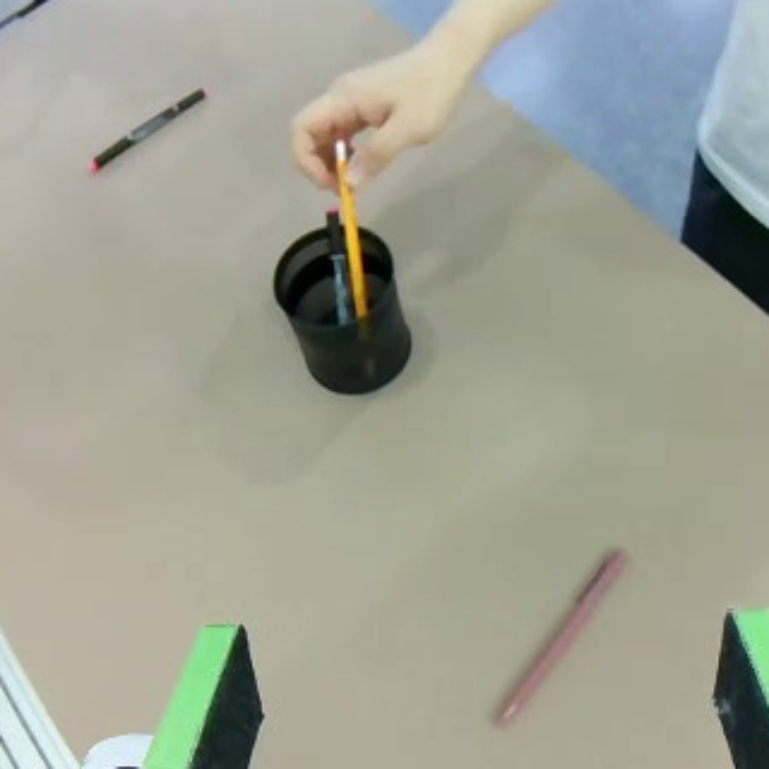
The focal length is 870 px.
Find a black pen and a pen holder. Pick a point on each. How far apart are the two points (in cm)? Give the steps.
Black pen: at (162, 118), depth ~ 77.7 cm
Pen holder: at (359, 356), depth ~ 59.4 cm
Difference in the image plane ~ 32.6 cm
Depth difference = 77.7 - 59.4 = 18.3 cm
Total distance = sqrt(difference in the image plane**2 + depth difference**2) = sqrt(32.6**2 + 18.3**2) = 37.4 cm
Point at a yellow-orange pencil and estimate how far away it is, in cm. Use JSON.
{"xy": [347, 195], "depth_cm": 54.8}
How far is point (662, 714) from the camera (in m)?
0.522
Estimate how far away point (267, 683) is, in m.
0.545
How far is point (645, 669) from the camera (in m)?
0.536
